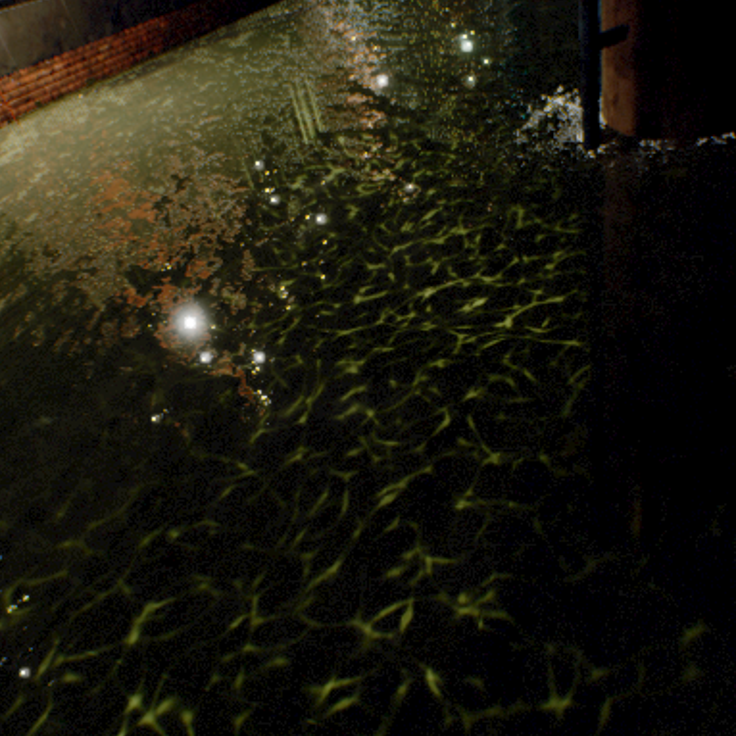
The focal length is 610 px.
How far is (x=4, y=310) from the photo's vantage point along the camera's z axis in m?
8.63

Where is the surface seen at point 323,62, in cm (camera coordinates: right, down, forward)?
(-136, -985, 1950)

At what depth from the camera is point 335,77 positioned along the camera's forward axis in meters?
19.7

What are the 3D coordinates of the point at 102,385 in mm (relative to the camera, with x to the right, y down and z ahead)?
(-3876, 231, 9402)

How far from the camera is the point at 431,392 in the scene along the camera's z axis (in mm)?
8441

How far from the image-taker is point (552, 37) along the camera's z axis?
16.5 m

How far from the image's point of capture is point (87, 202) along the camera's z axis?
9643 millimetres

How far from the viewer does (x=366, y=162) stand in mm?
15054

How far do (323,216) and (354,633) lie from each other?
921 centimetres

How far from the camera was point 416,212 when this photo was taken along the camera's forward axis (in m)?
12.8

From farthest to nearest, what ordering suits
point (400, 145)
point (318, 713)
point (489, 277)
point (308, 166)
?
1. point (400, 145)
2. point (308, 166)
3. point (489, 277)
4. point (318, 713)

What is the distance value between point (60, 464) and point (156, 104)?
6250 millimetres

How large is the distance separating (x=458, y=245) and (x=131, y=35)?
6567 mm

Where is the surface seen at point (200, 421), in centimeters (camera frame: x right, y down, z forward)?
(-230, 73, 884)

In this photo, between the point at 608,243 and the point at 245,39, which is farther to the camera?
the point at 245,39

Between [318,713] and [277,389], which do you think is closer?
[318,713]

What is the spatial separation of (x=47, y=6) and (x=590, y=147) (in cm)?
865

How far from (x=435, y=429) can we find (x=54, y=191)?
647 centimetres

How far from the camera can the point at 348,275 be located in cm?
1138

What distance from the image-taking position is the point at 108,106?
9841mm

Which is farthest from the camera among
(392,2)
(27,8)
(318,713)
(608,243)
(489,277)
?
(392,2)

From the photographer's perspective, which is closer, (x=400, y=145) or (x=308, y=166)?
(x=308, y=166)

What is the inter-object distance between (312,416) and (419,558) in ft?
9.53
